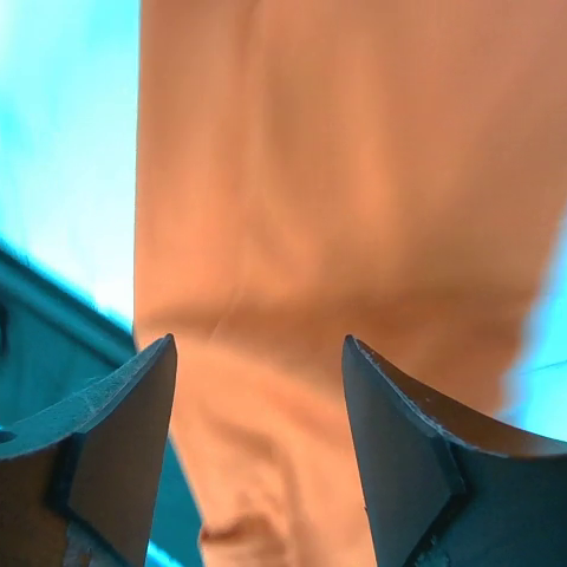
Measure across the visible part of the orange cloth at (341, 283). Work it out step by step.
Actual size ≈ 20.0 cm
Opposite edges: (136, 283), (541, 283)
Size in the image = 541 - 136 = 405 px
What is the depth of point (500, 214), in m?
0.18
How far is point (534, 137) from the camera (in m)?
0.17
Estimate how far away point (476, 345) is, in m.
0.20
